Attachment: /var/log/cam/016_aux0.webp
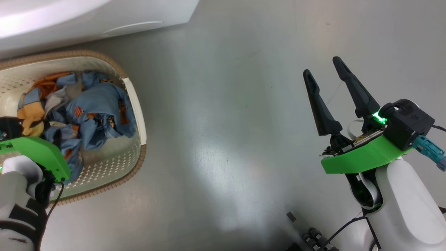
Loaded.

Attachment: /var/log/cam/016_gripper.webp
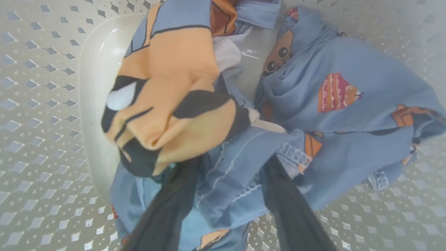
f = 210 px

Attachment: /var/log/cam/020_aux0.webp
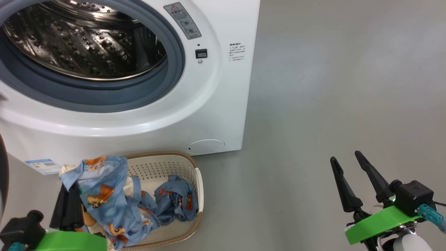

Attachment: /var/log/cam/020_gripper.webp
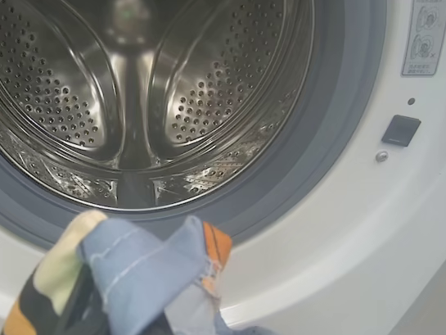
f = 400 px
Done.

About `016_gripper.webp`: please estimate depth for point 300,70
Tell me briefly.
I'd estimate 0.113m.
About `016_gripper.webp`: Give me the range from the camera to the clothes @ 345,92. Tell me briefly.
It's 0.098m away.
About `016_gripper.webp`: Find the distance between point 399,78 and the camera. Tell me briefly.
I'd estimate 0.089m.
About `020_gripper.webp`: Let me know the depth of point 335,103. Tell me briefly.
It's 0.288m away.
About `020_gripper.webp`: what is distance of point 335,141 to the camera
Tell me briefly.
It's 0.301m away.
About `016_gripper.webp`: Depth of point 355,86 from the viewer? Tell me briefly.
That's 0.096m.
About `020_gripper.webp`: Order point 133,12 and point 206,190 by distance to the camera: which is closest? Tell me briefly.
Closer: point 206,190
